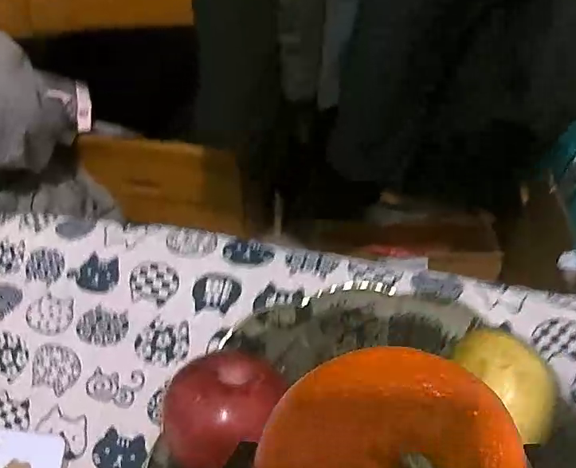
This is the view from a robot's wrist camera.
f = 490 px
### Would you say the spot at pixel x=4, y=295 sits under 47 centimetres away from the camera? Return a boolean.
True

